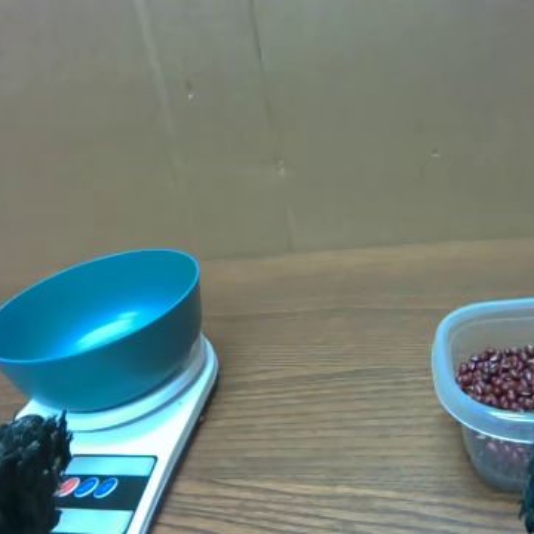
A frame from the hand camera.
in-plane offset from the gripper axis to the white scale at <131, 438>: left by 12.3 centimetres, down by 18.2 centimetres
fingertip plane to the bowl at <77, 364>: 18.0 centimetres
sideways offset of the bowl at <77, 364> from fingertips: left by 14.6 centimetres
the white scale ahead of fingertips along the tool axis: 18.6 centimetres
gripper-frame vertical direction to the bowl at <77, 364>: down
